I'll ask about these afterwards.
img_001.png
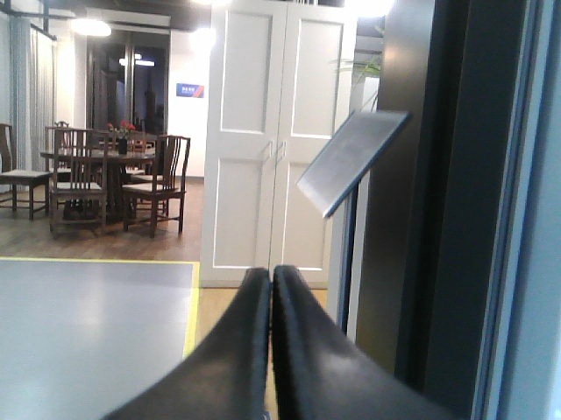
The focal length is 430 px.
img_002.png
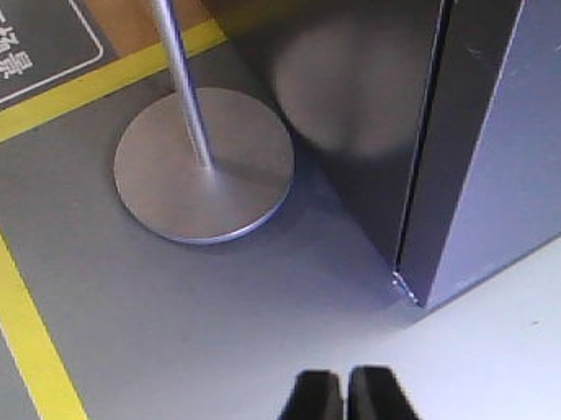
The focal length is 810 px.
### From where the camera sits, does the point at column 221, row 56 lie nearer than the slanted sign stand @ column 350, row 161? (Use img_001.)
Nope.

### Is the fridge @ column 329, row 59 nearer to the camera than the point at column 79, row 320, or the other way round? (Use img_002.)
The fridge @ column 329, row 59.

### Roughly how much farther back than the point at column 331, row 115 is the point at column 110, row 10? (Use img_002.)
1.2 feet.

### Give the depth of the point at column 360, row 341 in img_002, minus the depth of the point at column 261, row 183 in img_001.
-5.5 feet.

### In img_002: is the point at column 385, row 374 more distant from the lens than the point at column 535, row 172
Nope.

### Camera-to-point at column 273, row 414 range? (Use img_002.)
3.5 feet.

